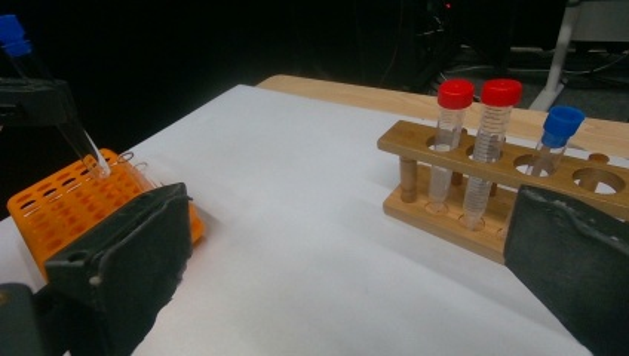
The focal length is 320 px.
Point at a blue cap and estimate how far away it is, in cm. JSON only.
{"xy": [564, 119], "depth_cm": 17.1}
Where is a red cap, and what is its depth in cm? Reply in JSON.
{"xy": [454, 95], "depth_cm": 19.7}
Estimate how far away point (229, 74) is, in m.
1.369
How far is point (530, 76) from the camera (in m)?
1.670
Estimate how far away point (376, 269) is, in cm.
26.4
